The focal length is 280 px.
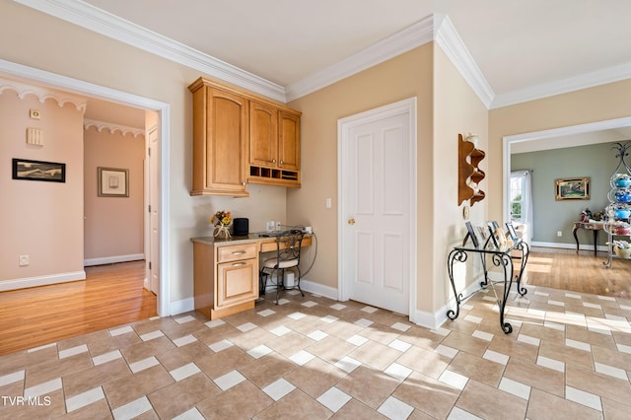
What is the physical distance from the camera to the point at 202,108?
3.03 metres

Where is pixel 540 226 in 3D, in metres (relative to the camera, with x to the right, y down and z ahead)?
(6.53, 0.47, 8.03)

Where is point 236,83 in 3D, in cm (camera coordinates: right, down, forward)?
(-103, -164, 360)

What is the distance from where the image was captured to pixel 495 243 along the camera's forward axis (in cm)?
296

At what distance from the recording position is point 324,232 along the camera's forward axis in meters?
3.69

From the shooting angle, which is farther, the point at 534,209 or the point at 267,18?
the point at 534,209

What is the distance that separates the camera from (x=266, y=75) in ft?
12.2

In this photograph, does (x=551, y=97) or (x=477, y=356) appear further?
(x=551, y=97)

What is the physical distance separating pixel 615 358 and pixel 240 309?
3.30m

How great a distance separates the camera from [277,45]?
303 centimetres

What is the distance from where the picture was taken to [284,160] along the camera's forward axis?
150 inches

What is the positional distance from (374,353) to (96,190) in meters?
6.21

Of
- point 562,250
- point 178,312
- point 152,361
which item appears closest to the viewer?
point 152,361

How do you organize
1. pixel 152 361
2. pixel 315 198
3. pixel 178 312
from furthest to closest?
pixel 315 198
pixel 178 312
pixel 152 361

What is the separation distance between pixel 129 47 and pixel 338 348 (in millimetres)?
3459

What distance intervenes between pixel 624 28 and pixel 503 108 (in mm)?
1686

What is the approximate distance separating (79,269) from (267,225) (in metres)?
3.28

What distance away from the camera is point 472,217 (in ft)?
12.7

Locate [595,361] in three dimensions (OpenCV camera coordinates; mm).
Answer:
(2107, 1141, 2090)

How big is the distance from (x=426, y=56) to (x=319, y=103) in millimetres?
1463

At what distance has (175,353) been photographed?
2.21 metres

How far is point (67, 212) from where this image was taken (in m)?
4.43

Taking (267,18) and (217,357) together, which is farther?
(267,18)
